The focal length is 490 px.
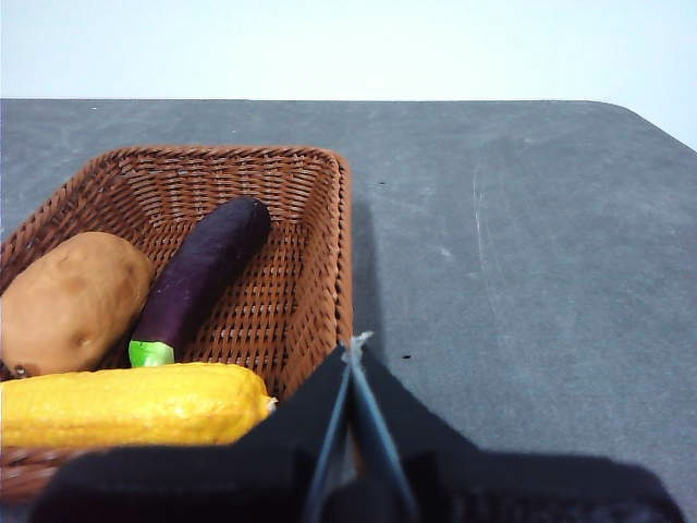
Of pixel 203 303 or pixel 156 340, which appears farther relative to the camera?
pixel 203 303

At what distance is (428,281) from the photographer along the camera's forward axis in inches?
13.95

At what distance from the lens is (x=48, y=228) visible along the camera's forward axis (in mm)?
297

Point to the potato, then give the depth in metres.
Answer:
[71,300], 0.230 metres

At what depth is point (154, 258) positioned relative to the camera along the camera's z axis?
14.18 inches

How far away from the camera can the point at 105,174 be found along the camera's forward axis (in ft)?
1.19

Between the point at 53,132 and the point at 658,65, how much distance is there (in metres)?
0.80

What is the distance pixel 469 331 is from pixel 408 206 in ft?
0.56

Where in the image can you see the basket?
(317, 233)

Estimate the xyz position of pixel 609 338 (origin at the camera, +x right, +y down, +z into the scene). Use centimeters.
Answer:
(15.6, 4.9, 30.6)

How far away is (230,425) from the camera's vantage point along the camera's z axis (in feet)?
0.65

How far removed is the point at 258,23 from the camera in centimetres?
65.3

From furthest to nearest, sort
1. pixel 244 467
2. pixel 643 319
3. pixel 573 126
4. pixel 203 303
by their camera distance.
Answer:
pixel 573 126 → pixel 643 319 → pixel 203 303 → pixel 244 467

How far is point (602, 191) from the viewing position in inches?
18.75

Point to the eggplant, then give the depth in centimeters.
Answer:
(202,278), 29.2 centimeters

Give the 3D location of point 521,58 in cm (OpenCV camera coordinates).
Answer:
(22.8, -28.1, 68.6)

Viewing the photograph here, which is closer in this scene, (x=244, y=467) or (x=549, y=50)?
(x=244, y=467)

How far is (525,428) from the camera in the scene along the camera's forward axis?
0.25 meters

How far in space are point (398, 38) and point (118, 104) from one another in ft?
1.30

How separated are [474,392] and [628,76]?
2.077 ft

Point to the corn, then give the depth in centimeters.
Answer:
[132,404], 20.0 centimeters
